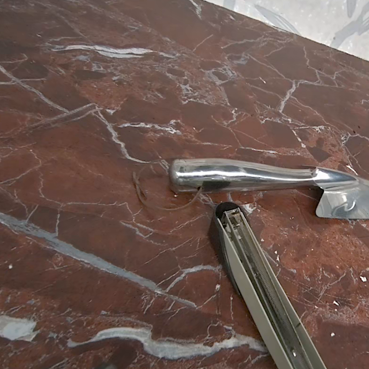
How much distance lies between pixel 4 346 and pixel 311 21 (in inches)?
22.98

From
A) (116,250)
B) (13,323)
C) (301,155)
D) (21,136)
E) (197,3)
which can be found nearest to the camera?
(13,323)

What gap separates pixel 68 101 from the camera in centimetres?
33.4

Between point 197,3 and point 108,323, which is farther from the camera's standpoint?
point 197,3

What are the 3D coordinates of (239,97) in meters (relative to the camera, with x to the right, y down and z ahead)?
(0.068, -0.098, 0.386)

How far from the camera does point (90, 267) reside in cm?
24.2

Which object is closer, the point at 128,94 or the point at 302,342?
the point at 302,342

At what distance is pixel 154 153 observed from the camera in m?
0.31

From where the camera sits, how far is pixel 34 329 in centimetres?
21.6

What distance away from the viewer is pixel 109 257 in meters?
0.25

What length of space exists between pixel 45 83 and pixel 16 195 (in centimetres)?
12.0

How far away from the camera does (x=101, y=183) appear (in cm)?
28.5

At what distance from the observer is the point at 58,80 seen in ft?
1.14

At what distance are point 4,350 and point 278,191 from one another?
0.751ft

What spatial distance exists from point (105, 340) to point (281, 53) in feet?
1.40

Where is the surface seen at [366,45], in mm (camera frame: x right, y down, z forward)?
(343, -249, 546)

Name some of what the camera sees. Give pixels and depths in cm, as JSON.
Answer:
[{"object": "beige stapler", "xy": [264, 291], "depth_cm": 21.6}]

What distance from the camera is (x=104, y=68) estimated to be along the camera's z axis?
0.37m
